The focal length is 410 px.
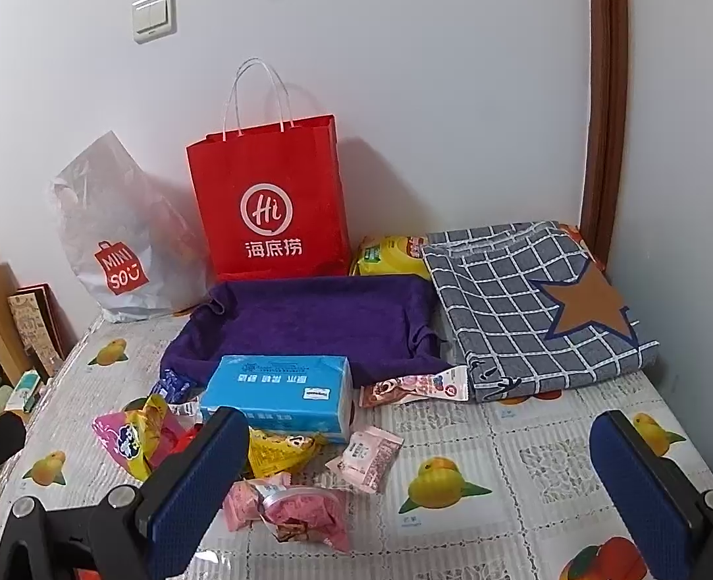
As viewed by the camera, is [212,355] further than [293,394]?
Yes

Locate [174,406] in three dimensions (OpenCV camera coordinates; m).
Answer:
(-0.233, 0.142, 0.461)

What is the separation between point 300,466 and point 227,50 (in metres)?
0.64

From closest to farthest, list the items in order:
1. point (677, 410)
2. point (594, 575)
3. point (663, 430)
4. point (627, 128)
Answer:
point (594, 575) < point (663, 430) < point (677, 410) < point (627, 128)

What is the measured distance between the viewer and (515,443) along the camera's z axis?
1.233ft

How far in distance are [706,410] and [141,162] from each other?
1.05 metres

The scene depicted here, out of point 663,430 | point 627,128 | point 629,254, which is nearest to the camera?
point 663,430

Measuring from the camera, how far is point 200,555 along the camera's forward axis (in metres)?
0.30

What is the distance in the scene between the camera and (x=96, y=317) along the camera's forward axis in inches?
27.12

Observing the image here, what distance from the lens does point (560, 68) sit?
0.57 meters

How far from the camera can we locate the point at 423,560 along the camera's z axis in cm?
28.3

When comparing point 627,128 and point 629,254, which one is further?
point 629,254

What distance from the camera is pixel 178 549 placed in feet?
0.23

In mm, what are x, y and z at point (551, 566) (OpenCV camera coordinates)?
(154, 235, 253)

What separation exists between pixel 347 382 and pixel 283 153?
0.33 m

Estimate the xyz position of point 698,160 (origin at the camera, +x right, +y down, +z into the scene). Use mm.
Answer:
(458, -185, 388)

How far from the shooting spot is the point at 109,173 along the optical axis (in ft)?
1.70

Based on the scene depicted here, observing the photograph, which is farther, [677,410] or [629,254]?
[629,254]

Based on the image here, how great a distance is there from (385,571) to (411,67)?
0.69 metres

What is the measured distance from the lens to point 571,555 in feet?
0.84

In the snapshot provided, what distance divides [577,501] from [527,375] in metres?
0.16

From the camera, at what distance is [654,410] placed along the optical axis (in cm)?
36.8

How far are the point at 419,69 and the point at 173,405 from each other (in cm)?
62.1
